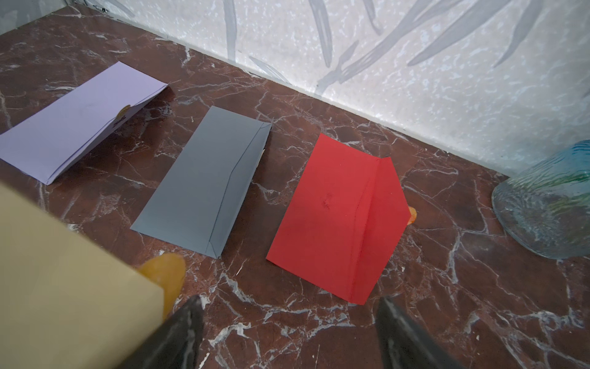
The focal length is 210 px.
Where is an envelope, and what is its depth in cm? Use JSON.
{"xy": [189, 213], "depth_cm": 26.8}
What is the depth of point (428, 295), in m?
0.261
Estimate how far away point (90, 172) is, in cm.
27.7
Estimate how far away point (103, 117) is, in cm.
31.7
